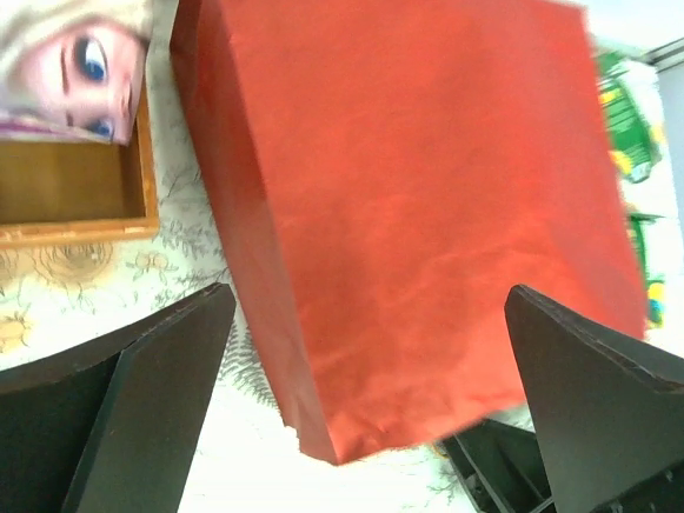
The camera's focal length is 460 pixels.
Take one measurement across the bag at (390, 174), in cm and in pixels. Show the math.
Real span ≈ 29.5 cm
Edges: (215, 219), (601, 122)
Span in pixels = √((601 - 215)² + (219 - 122)²) = 398 px
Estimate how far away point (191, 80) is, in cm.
27.7
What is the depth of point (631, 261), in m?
0.350
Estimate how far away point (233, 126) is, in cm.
22.5
